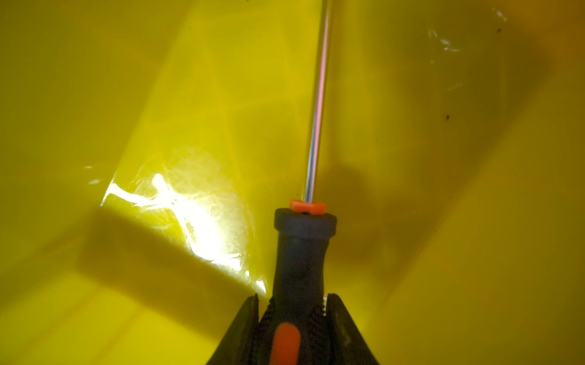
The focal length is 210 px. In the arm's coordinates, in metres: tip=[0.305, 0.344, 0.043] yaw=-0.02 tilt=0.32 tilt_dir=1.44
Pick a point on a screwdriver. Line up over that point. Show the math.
Screwdriver: pixel (299, 335)
Spot straight below the gripper: (287, 304)
Gap right in the picture ≈ 0.004 m
Gap up in the picture ≈ 0.005 m (as if seen from straight overhead; perspective puts the point's pixel below the landing spot)
Picture right, in the arm's axes = (cos(yaw), sin(yaw)) = (cos(-0.02), sin(-0.02)) = (1.000, -0.020)
Picture up, in the arm's axes = (-sin(yaw), cos(yaw)) = (0.020, 1.000)
Move = gap right × picture right + gap up × picture up = 0.004 × (1.000, -0.020) + 0.005 × (0.020, 1.000) = (0.004, 0.005) m
Goal = tip + move = (0.305, 0.344) + (0.004, 0.005) = (0.309, 0.349) m
Length of the move = √(0.004² + 0.005²) = 0.006 m
Already lined up (within 0.02 m)? 0.006 < 0.02, so yes
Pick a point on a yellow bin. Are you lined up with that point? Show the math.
Yellow bin: pixel (155, 98)
Spot straight below the gripper: (287, 304)
Gap right in the picture ≈ -0.059 m
Gap up in the picture ≈ 0.087 m
Picture right, in the arm's axes = (cos(yaw), sin(yaw)) = (cos(-0.02), sin(-0.02)) = (1.000, -0.020)
Picture up, in the arm's axes = (-sin(yaw), cos(yaw)) = (0.020, 1.000)
Move = gap right × picture right + gap up × picture up = -0.059 × (1.000, -0.020) + 0.087 × (0.020, 1.000) = (-0.057, 0.088) m
Goal = tip + move = (0.305, 0.344) + (-0.057, 0.088) = (0.248, 0.432) m
Length of the move = √((-0.057)² + 0.088²) = 0.105 m
Lined up (within 0.02 m)? 0.105 ≥ 0.02, so no
